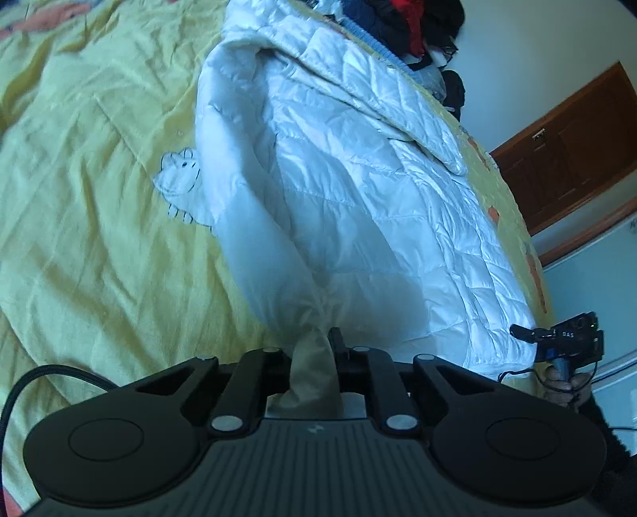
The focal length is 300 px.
| the spot at pixel (492, 403) or the spot at pixel (331, 178) nearer camera | the spot at pixel (492, 403) |
| which farther the spot at pixel (158, 54) or the spot at pixel (221, 278) | the spot at pixel (158, 54) |
| deeper object, the spot at pixel (99, 90) vs the spot at pixel (350, 120) | the spot at pixel (350, 120) |
| depth reading for the spot at pixel (161, 156) | 16.9 cm |
